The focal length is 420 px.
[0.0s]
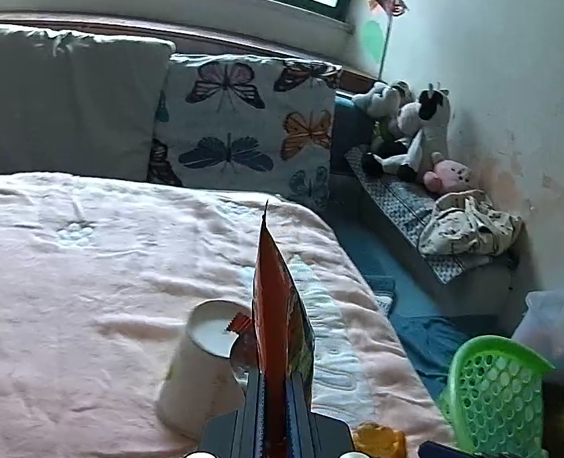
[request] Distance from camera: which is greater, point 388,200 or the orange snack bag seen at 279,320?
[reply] point 388,200
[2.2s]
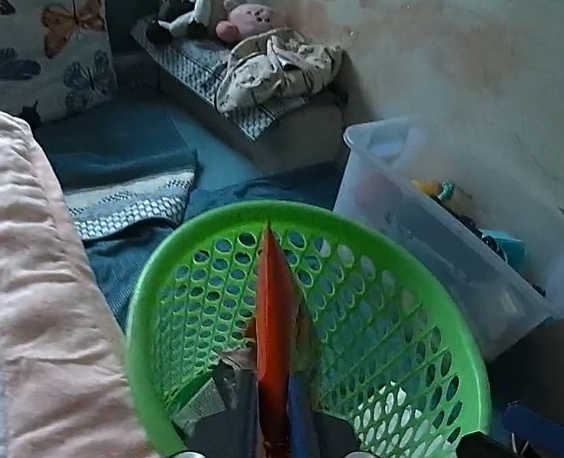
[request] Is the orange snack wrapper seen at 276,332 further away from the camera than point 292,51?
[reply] No
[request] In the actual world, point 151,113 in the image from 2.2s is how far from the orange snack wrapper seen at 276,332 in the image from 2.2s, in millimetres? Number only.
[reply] 1070
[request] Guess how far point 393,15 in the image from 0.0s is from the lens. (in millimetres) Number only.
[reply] 1352
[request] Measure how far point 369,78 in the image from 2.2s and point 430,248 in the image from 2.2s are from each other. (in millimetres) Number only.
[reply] 516
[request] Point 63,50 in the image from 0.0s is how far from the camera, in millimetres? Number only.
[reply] 922
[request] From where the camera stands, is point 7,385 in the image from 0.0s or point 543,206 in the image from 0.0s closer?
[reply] point 7,385 in the image from 0.0s
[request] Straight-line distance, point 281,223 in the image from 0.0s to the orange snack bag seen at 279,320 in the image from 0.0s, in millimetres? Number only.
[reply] 440
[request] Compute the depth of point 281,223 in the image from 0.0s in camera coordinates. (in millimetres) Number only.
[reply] 558
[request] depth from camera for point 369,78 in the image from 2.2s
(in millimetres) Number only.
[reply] 935
